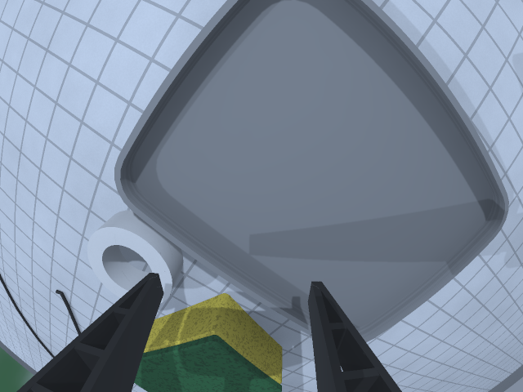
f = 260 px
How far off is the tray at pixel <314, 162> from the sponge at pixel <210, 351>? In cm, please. 10
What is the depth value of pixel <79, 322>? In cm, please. 18
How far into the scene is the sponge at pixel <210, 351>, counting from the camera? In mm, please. 115
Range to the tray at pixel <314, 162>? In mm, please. 112
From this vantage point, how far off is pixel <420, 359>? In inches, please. 7
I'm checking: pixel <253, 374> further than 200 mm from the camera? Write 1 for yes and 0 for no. 0
